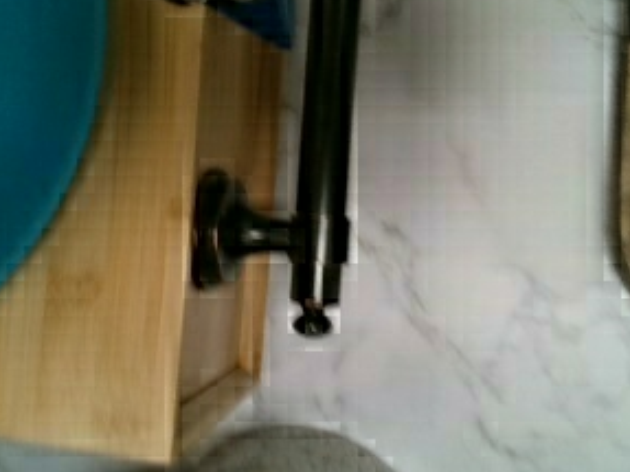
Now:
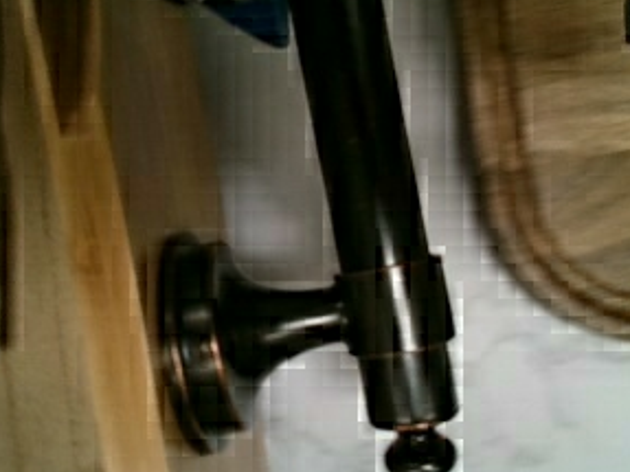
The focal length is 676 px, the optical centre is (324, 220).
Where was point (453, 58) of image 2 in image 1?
[613, 116]
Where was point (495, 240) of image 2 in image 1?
[618, 243]
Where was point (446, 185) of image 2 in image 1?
[587, 203]
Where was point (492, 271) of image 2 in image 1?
[610, 269]
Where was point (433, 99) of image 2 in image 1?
[592, 142]
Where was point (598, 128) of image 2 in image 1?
out of view
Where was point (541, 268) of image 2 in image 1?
out of view
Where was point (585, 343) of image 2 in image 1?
out of view
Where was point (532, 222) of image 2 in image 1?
out of view
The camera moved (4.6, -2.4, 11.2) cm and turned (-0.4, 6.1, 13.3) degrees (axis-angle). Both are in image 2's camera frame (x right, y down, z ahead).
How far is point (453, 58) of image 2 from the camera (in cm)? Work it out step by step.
In image 1: (613, 116)
Lens distortion: small
Corrected for the turn = (613, 116) rotated by (0.4, -6.1, -13.3) degrees = (502, 62)
Shift in x = 502 - 453 = 49 px
Pixels from centre = 502 - 324 = 178 px
Depth = (focal length * move right - pixels from centre * move ahead) / shift = (676 * 4.6 - 178 * 11.2) / 49 = (3109.6 - 1993.6) / 49 = 1116 / 49 = 22.8 cm
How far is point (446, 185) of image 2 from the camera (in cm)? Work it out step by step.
In image 1: (587, 203)
Lens distortion: small
Corrected for the turn = (587, 203) rotated by (0.4, -6.1, -13.3) degrees = (497, 149)
Shift in x = 497 - 446 = 51 px
Pixels from centre = 497 - 324 = 173 px
Depth = (focal length * move right - pixels from centre * move ahead) / shift = (676 * 4.6 - 173 * 11.2) / 51 = (3109.6 - 1937.6) / 51 = 1172 / 51 = 23.0 cm
